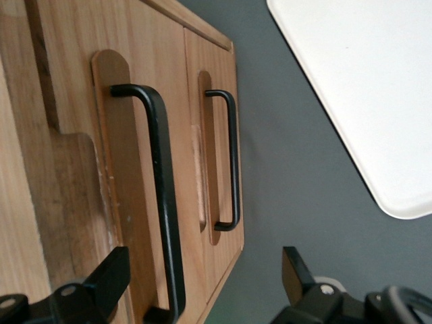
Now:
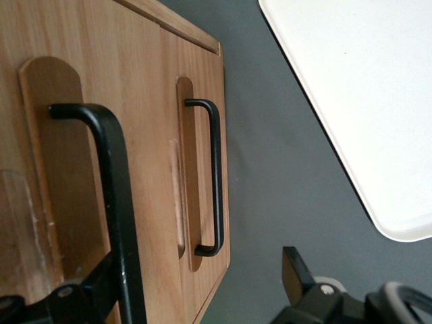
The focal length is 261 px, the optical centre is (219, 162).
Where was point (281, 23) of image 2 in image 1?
[288, 22]
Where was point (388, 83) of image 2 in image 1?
[387, 73]
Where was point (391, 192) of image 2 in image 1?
[392, 174]
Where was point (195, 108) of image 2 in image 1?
[213, 99]
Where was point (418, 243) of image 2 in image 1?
[419, 219]
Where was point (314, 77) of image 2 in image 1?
[319, 70]
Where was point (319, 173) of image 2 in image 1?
[325, 158]
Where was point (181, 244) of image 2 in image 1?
[202, 220]
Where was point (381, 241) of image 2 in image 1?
[384, 221]
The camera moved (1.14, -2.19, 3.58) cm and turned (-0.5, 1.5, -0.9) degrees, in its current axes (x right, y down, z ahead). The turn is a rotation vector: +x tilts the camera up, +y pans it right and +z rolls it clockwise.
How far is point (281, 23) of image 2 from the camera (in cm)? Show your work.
Match in image 1: (288, 22)
Lens distortion: small
Without the rotation = (288, 22) rotated by (0.5, -1.5, 0.9) degrees = (283, 21)
Parallax in x = 283 - 281 = 2 px, too small to triangulate
Estimated depth ≈ 33.6 cm
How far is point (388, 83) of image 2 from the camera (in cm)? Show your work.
Match in image 1: (387, 73)
Lens distortion: small
Without the rotation = (387, 73) rotated by (0.5, -1.5, 0.9) degrees = (379, 74)
Parallax in x = 379 - 388 = -9 px, too small to triangulate
Estimated depth ≈ 31.1 cm
